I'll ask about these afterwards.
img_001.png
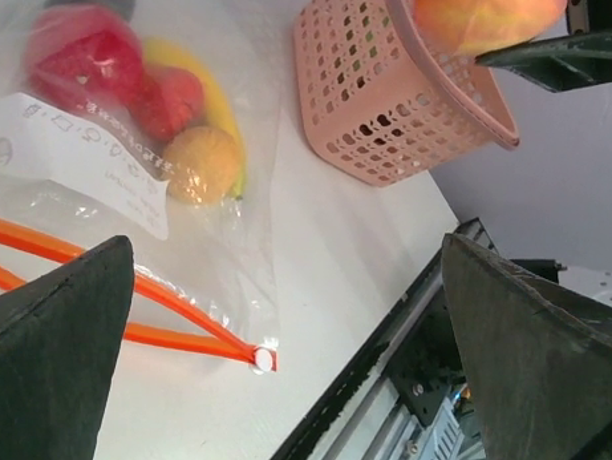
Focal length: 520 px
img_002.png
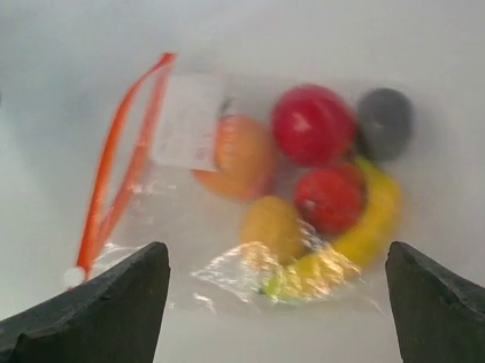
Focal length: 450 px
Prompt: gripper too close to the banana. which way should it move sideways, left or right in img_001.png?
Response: right

